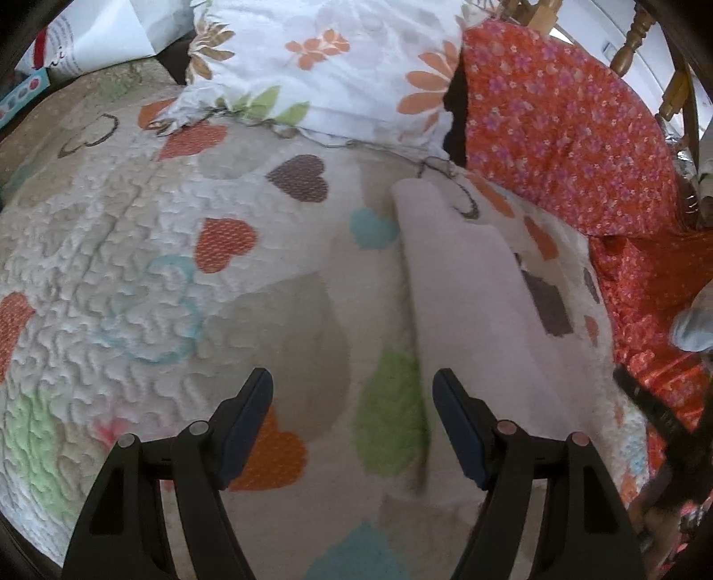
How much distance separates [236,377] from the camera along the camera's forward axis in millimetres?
169

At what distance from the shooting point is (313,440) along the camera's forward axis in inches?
6.39

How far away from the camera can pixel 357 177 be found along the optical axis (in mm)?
303

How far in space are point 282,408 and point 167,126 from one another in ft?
1.215

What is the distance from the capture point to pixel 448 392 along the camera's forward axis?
3.66 inches

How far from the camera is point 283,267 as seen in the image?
22.4cm

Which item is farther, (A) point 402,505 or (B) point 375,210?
(B) point 375,210

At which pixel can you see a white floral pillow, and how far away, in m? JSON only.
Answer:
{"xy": [338, 67], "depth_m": 0.251}

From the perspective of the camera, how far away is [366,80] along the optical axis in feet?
0.869

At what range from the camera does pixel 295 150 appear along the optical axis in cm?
29.7

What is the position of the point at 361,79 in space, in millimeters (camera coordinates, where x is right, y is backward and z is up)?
(11, -264, 275)

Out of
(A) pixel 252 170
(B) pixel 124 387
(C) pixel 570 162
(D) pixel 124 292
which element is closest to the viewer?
(B) pixel 124 387

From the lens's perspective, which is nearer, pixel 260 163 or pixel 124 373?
pixel 124 373

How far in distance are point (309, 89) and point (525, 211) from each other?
0.413 meters

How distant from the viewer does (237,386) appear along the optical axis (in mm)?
167

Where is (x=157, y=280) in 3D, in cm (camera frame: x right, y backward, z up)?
(-15.9, -18.2, 1.5)

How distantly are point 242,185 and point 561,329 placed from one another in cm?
43.0

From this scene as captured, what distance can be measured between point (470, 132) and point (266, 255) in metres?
0.425

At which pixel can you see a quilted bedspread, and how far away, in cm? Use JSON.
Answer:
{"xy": [147, 232], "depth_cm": 19.6}

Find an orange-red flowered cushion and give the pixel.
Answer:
(566,133)
